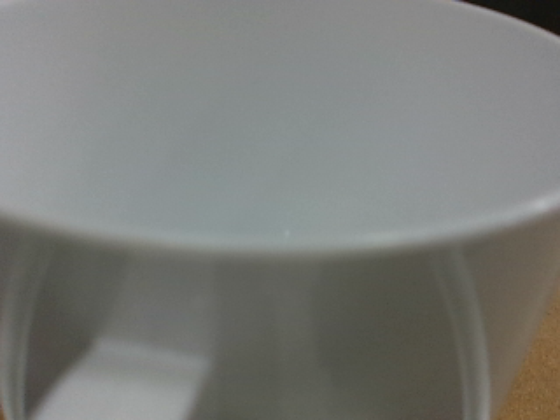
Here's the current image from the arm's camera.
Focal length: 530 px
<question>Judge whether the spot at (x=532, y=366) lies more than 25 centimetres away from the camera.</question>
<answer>Yes</answer>
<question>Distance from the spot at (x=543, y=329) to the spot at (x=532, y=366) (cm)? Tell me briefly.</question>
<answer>Going straight from the spot at (x=532, y=366) to the spot at (x=543, y=329) covers 5.6 centimetres.</answer>
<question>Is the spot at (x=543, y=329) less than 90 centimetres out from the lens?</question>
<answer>Yes</answer>
